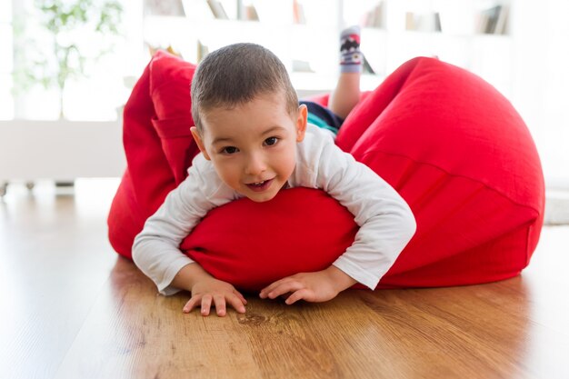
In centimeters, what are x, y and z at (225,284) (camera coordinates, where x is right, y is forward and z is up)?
(-12, 126, -20)

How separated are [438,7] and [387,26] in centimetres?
42

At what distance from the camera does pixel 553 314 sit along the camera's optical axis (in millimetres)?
1196

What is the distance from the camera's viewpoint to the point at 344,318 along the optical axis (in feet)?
3.74

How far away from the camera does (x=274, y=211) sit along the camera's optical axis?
49.6 inches

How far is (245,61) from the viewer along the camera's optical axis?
3.63 ft

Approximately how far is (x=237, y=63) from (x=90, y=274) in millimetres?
771

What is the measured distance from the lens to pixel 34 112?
4285mm

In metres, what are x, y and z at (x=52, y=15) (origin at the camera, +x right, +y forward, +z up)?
(-1.45, 3.75, 1.08)

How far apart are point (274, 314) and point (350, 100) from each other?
104 centimetres

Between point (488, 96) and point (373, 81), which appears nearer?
point (488, 96)

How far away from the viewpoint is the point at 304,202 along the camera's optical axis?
1266 millimetres

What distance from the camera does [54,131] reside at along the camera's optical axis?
357 cm

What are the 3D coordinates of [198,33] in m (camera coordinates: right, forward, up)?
(-0.58, 4.09, 1.06)

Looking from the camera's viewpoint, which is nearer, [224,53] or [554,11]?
[224,53]

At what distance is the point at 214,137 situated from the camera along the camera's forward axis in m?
1.09

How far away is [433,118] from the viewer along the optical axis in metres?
1.41

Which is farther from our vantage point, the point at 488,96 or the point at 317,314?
the point at 488,96

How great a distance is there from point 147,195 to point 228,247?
424 mm

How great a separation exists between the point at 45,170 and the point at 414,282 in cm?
282

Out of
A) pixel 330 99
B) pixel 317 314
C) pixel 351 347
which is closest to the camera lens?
pixel 351 347

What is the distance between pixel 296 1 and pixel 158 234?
10.7 ft

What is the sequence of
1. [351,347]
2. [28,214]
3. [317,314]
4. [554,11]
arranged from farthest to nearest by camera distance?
[554,11]
[28,214]
[317,314]
[351,347]
